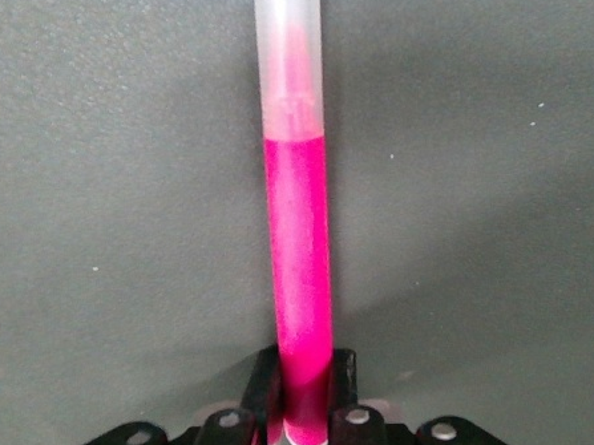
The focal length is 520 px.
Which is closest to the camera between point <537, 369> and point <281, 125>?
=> point <281, 125>
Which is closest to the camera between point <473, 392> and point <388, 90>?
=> point <388, 90>
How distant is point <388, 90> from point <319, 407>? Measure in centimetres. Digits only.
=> 8.9
